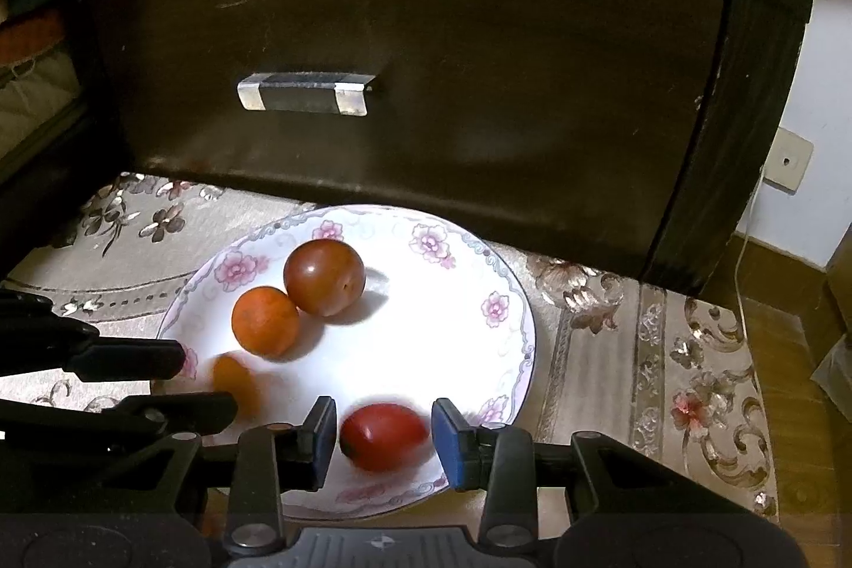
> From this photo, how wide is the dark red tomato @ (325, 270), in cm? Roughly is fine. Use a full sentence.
Side to side, the width of the dark red tomato @ (325, 270) is about 4 cm.
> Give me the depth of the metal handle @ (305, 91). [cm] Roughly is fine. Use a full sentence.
From the viewpoint of this photo, the metal handle @ (305, 91) is 23 cm away.
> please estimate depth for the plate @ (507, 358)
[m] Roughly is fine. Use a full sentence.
In this image, the depth of the plate @ (507, 358) is roughly 0.18 m.
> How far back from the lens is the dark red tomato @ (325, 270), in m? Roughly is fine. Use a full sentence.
The camera is separated from the dark red tomato @ (325, 270) by 0.21 m.
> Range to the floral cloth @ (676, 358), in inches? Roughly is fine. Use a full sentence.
The floral cloth @ (676, 358) lies at roughly 8 in from the camera.
